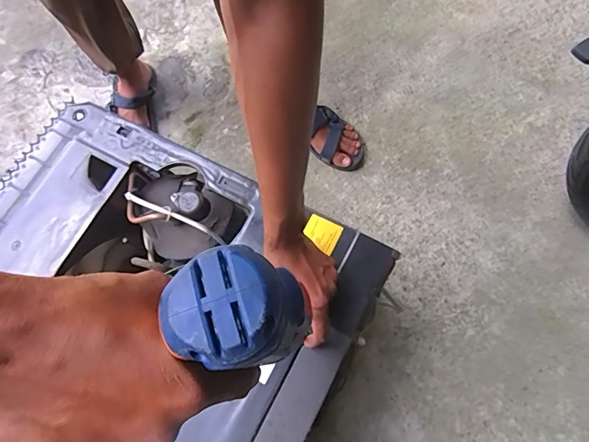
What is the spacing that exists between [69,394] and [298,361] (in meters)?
0.368

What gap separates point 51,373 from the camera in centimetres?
17.7

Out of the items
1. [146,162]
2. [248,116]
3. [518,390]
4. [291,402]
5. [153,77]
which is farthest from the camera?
[153,77]

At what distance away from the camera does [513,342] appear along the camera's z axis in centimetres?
84.3

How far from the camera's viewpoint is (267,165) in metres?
0.400

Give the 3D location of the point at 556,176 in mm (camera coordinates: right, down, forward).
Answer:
(572, -99, 908)

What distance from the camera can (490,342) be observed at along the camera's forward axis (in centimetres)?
84.8

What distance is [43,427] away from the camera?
0.610 ft

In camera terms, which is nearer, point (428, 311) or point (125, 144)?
point (125, 144)

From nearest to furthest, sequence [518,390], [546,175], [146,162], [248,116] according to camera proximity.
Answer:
[248,116] → [146,162] → [518,390] → [546,175]

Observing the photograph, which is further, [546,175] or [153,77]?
[153,77]

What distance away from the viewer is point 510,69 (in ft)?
3.222

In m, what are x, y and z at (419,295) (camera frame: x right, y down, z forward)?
(0.254, 0.147, 0.867)

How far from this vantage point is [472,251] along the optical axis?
0.884m

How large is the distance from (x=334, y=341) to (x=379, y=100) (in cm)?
62.8

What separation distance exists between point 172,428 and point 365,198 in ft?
2.493

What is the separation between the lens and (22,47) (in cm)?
104.9

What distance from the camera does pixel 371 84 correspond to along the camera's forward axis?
974 mm

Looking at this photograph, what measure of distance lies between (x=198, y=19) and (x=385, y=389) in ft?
3.219

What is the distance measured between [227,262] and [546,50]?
111.0 cm

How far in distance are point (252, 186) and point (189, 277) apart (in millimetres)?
416

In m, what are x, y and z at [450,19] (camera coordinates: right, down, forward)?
(0.384, -0.499, 1.008)

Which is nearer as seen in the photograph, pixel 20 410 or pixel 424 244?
pixel 20 410
